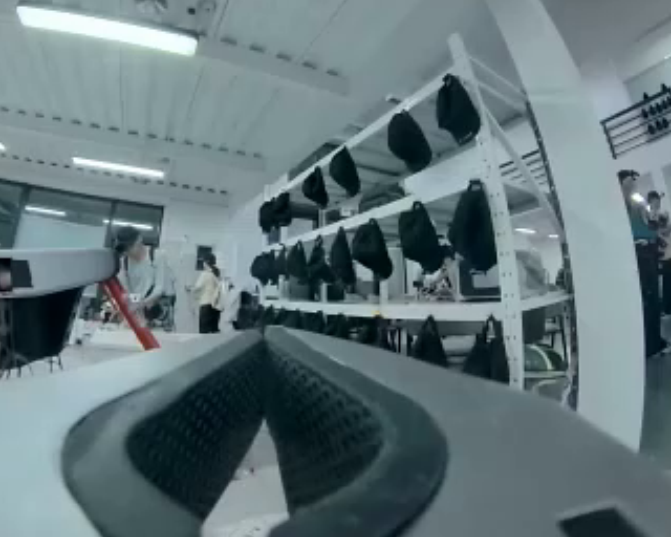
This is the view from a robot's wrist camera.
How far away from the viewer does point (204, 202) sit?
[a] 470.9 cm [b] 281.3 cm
[a]
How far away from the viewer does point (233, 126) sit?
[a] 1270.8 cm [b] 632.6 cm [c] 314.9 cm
[c]
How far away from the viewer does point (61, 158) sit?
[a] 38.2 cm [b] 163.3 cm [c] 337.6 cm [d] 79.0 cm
[c]
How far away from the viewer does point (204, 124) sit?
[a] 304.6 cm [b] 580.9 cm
[a]
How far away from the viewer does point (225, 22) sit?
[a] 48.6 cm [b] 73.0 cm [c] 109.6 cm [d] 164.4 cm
[d]
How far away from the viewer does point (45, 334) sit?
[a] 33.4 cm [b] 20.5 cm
[b]
